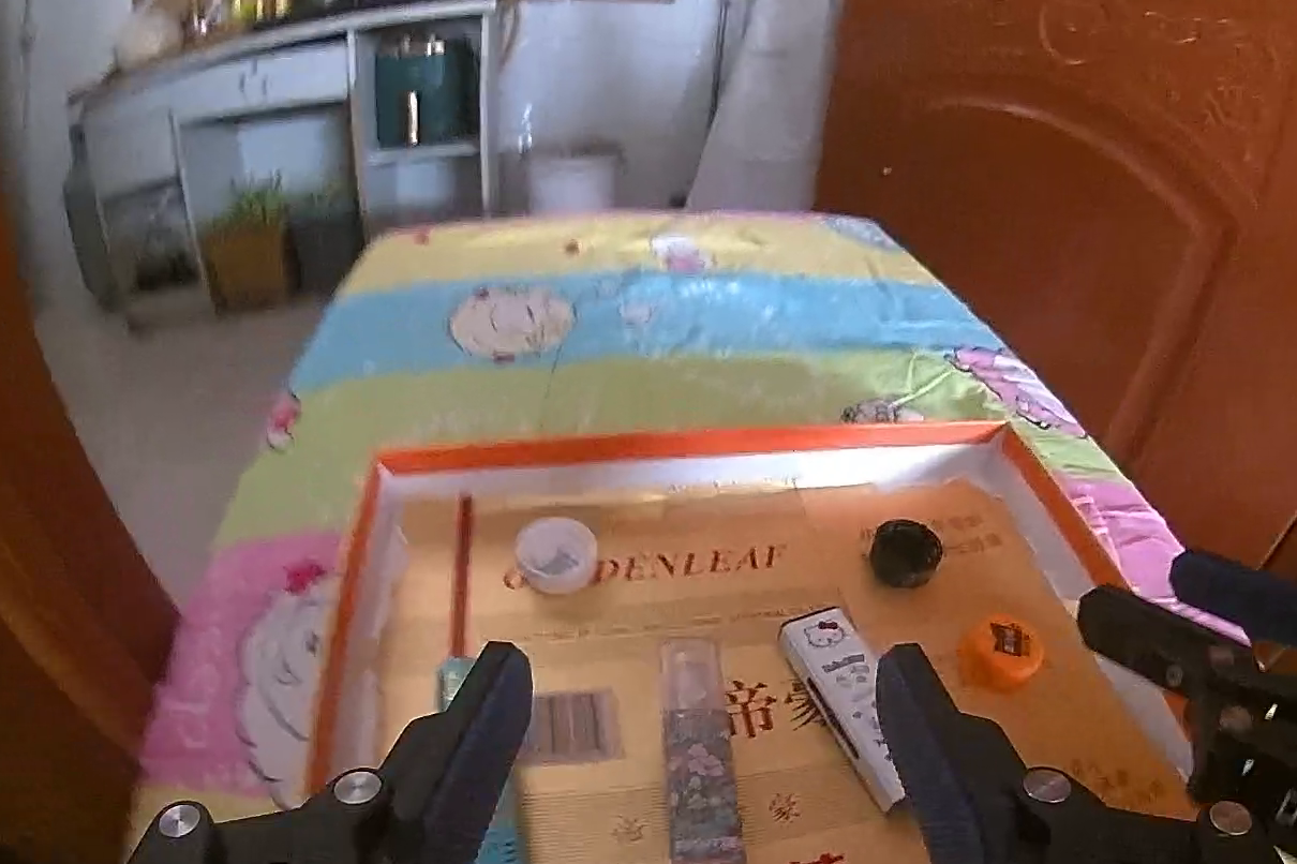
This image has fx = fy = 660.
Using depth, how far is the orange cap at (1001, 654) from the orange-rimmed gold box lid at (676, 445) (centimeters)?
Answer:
16 centimeters
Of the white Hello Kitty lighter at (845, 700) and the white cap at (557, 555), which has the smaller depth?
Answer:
the white Hello Kitty lighter
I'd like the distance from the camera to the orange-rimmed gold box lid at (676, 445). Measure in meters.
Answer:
0.28 meters
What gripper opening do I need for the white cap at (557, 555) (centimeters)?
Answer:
3 centimeters
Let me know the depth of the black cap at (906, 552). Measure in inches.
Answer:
10 inches
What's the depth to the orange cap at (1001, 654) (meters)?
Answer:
0.23 meters
